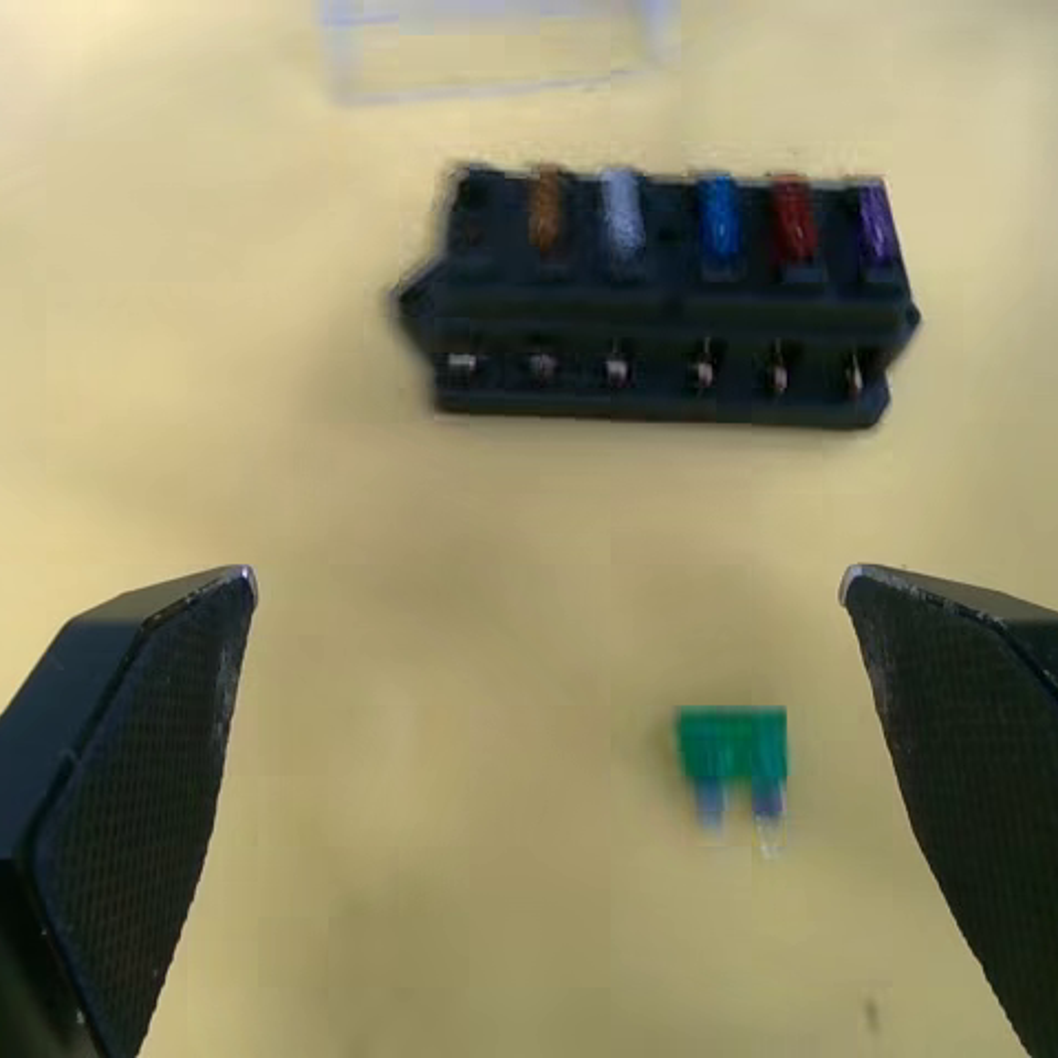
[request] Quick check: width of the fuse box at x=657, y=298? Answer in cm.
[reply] 4.8 cm.
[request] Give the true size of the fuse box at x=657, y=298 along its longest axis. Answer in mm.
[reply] 103 mm.
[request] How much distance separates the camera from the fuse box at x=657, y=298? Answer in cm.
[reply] 16.0 cm.
